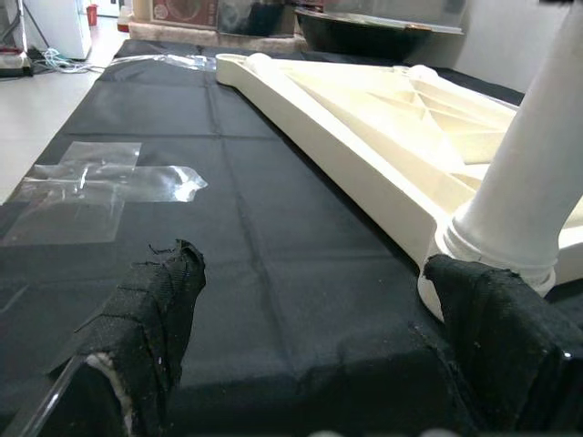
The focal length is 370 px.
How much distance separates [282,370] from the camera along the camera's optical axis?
0.520ft

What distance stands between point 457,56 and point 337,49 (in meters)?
0.31

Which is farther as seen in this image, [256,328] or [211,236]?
[211,236]

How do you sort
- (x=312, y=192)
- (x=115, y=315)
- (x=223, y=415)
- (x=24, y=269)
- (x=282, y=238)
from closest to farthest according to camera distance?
(x=115, y=315) → (x=223, y=415) → (x=24, y=269) → (x=282, y=238) → (x=312, y=192)

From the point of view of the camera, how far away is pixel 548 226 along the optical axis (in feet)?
0.51

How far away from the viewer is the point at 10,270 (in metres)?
0.18

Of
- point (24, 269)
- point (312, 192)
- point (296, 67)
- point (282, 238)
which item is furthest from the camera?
point (296, 67)

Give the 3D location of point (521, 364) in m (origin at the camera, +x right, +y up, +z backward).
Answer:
(0.040, -0.026, -0.066)

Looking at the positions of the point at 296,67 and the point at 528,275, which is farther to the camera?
the point at 296,67

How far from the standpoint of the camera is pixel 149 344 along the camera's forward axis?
68mm

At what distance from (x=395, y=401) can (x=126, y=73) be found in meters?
0.53

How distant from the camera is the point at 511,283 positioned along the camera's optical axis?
7.6 cm

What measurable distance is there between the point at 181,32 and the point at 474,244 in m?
1.10

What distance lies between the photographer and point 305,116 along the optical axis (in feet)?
1.14

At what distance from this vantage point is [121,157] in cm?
30.3

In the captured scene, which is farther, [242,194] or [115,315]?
[242,194]

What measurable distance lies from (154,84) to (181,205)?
1.024ft

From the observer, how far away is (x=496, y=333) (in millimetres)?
74

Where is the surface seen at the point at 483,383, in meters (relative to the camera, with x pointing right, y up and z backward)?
(0.038, -0.034, -0.076)

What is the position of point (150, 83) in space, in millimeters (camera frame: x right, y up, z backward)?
(-193, 180, -494)

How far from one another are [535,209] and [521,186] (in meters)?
0.01

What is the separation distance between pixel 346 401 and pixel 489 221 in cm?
9.9

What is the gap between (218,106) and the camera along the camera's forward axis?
0.45 m
